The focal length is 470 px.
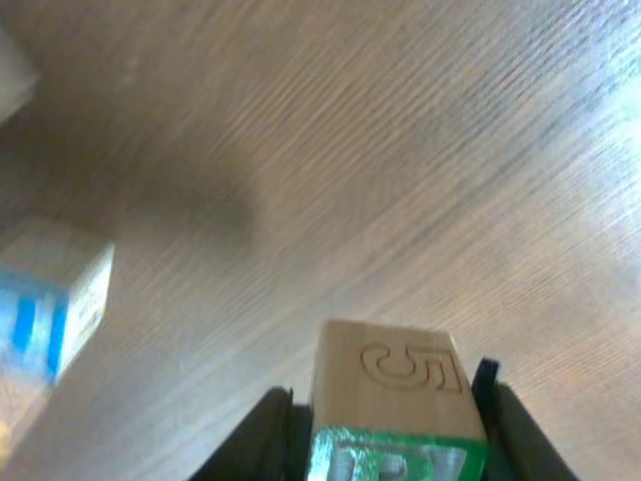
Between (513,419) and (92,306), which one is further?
(92,306)

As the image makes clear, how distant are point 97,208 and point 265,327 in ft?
0.249

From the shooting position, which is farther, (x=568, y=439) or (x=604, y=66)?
(x=568, y=439)

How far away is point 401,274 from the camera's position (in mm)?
173

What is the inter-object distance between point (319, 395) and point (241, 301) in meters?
0.110

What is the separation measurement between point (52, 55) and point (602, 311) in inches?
8.26

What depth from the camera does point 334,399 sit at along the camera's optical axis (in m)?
0.079

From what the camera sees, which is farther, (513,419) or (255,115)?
(255,115)

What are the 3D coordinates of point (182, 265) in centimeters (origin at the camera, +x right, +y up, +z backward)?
(-5.1, -0.9, -17.9)

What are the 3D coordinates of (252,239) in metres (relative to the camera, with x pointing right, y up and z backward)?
(-0.024, 0.000, -0.171)

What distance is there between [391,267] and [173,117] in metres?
0.089

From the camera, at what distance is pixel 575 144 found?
0.466 feet

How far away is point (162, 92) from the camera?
0.147 meters

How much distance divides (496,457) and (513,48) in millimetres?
114

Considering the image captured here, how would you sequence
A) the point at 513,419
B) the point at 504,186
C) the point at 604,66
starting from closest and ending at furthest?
1. the point at 513,419
2. the point at 604,66
3. the point at 504,186

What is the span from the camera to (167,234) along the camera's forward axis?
0.567 feet

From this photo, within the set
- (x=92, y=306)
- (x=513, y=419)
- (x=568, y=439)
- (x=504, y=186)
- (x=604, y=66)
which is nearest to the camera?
(x=513, y=419)

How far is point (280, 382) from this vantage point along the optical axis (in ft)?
0.682

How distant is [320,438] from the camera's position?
0.242 ft

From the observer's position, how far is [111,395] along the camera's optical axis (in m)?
0.220

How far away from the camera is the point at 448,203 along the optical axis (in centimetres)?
15.7

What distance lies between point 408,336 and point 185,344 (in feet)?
0.426

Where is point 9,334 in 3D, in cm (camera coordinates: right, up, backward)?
(-9.9, -3.0, -15.7)
